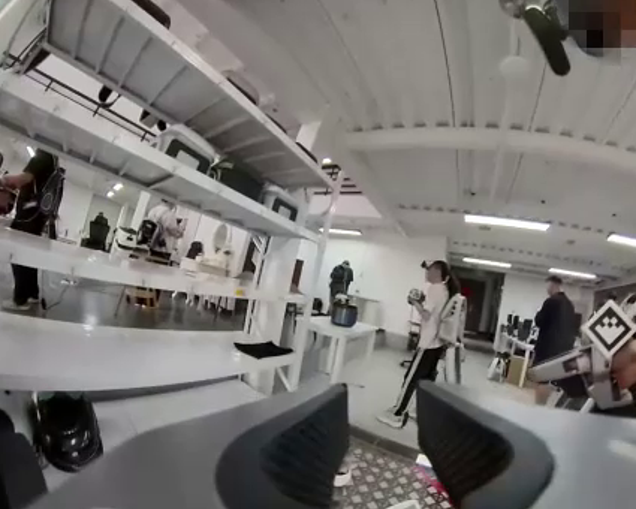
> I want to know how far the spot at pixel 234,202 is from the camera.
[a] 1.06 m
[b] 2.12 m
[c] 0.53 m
a
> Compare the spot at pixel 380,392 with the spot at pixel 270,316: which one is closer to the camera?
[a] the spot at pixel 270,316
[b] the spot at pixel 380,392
a
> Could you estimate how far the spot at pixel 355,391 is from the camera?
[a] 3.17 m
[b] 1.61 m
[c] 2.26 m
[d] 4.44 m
c
